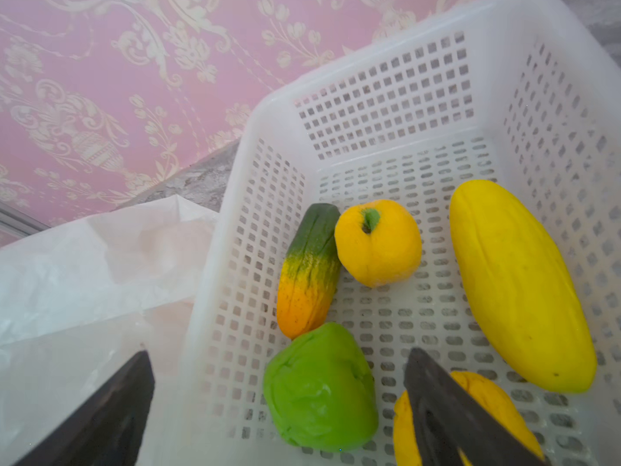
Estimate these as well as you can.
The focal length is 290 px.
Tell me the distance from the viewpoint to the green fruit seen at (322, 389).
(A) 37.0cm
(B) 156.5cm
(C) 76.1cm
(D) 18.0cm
(D)
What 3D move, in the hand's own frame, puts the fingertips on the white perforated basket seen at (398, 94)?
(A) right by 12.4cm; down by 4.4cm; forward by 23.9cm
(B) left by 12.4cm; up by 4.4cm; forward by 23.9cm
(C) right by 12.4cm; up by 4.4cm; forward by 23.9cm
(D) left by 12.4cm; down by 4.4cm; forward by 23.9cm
(C)
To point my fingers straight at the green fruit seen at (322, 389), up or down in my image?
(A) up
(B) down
(B)
